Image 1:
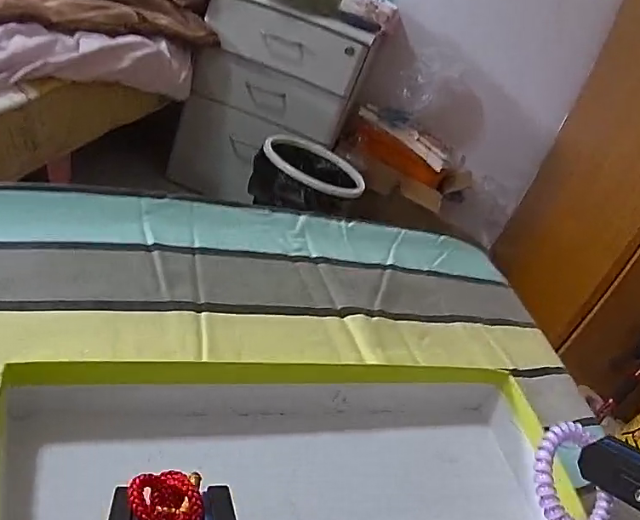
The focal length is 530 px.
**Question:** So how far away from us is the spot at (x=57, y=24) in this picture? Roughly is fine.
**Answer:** 845 millimeters

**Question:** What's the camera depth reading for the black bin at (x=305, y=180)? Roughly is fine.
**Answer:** 1069 millimeters

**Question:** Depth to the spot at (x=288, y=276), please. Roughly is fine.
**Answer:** 340 millimeters

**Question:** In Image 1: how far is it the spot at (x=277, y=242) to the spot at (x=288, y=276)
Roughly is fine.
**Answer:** 36 millimeters

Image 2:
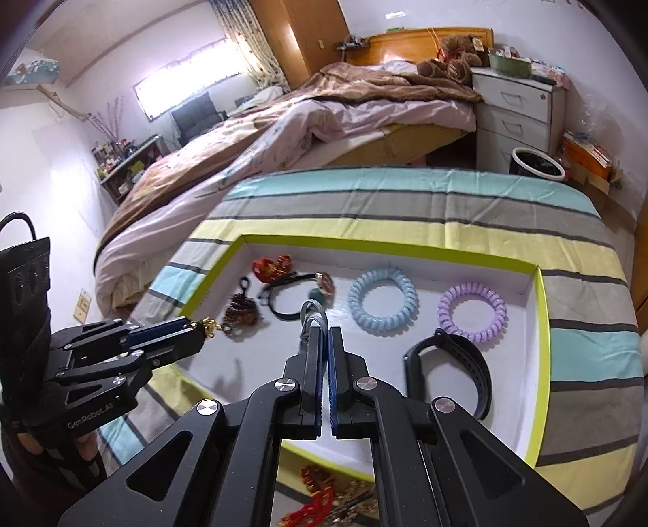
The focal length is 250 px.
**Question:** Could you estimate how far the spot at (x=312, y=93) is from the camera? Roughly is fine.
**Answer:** 1503 millimeters

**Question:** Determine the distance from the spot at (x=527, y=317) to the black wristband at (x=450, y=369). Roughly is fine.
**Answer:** 74 millimeters

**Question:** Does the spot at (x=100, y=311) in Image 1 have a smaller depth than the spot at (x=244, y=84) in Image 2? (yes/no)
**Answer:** Yes

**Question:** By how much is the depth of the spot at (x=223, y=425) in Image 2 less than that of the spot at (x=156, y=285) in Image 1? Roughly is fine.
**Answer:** 219 millimeters

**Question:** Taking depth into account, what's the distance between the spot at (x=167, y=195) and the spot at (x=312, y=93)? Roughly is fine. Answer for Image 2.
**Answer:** 1420 millimeters

